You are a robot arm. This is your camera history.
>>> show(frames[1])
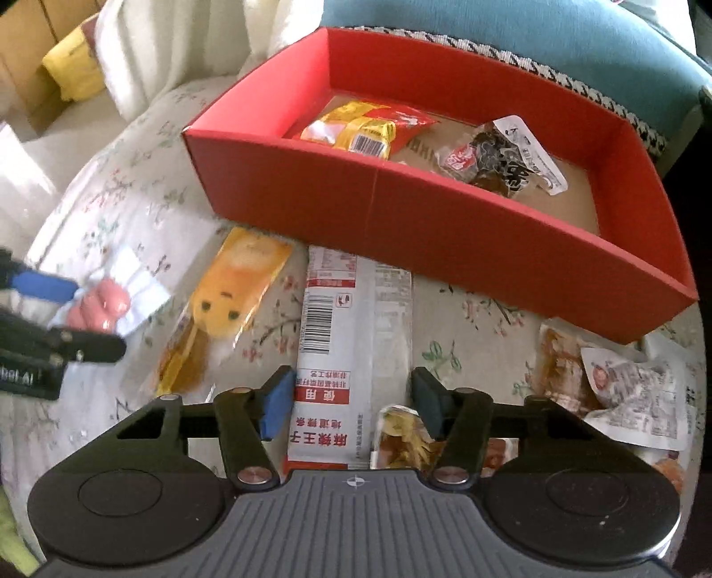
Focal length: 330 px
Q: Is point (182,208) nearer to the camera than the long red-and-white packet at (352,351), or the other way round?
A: It looks like the long red-and-white packet at (352,351) is nearer.
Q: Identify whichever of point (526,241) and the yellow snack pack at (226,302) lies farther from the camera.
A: The more distant is the yellow snack pack at (226,302).
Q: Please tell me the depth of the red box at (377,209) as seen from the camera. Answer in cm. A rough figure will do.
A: Approximately 14 cm.
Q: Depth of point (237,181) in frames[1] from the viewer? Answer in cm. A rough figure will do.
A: 16 cm or so.
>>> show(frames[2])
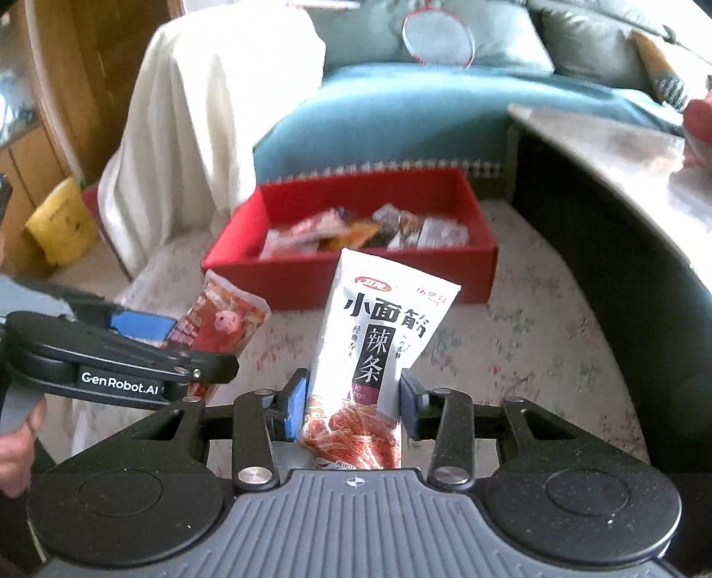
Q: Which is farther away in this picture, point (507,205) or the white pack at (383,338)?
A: Point (507,205) is the farther one.
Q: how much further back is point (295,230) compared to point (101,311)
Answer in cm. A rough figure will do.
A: 19 cm behind.
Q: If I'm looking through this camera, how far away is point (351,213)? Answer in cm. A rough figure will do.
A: Somewhere near 45 cm.
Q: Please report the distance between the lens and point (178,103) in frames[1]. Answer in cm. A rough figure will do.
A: Point (178,103) in frames[1] sits about 28 cm away.
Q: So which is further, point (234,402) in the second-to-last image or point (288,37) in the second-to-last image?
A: Point (288,37) in the second-to-last image is the farther one.
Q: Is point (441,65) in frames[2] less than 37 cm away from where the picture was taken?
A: No.
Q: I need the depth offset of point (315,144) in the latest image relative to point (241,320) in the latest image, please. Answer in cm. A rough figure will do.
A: Point (315,144) in the latest image sits 20 cm further back.
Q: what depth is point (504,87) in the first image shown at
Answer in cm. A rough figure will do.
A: I'd estimate 21 cm.
